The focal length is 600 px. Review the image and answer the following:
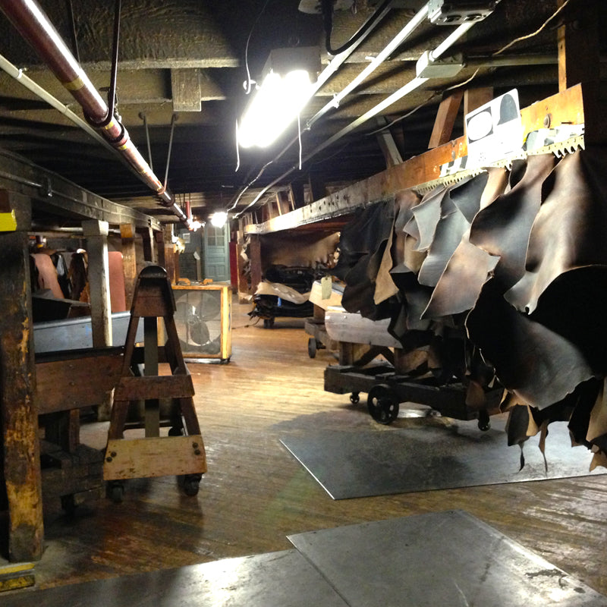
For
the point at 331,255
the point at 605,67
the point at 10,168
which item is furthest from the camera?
the point at 331,255

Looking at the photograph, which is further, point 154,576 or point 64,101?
point 64,101

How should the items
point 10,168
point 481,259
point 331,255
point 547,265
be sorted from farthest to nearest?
1. point 331,255
2. point 10,168
3. point 481,259
4. point 547,265

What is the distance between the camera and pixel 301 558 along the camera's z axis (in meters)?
3.20

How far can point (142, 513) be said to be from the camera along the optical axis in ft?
12.7

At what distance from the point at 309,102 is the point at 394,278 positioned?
145 cm

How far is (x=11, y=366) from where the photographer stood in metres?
3.26

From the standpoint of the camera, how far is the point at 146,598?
9.36ft

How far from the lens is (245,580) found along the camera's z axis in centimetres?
298

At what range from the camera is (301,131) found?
187 inches

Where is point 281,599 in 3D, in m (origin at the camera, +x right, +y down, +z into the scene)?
(-0.11, 1.39, 2.80)

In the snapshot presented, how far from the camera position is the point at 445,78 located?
154 inches

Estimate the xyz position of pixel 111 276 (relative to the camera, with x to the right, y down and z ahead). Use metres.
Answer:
(-3.27, -0.46, 10.14)

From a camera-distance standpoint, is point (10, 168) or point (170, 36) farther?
point (10, 168)

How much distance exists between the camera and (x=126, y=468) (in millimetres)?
3877

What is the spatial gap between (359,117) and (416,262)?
68.3 inches

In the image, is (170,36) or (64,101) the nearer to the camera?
(170,36)

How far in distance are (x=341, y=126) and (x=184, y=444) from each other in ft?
9.92

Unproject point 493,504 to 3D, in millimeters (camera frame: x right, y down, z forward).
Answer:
(1213, 1286, 3812)

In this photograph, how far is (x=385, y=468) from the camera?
4.49m

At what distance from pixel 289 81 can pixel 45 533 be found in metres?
3.00

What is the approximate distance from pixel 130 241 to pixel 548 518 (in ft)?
25.7

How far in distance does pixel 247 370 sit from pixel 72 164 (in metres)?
3.67
